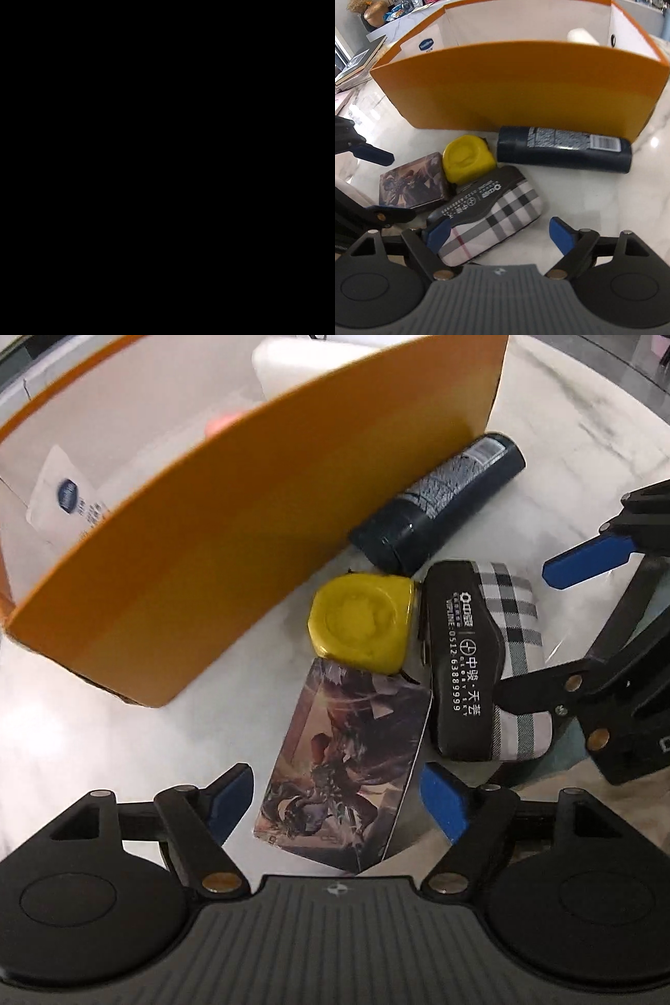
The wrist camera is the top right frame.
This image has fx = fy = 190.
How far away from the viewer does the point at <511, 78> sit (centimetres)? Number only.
13.6
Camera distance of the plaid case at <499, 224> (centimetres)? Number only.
14.6
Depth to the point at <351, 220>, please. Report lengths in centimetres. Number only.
9.4
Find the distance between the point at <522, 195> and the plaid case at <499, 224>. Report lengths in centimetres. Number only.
3.0
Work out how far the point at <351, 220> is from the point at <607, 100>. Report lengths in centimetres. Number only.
20.3
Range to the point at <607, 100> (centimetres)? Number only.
12.8
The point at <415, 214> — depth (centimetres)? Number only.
16.2
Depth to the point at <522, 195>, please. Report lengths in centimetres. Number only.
15.3
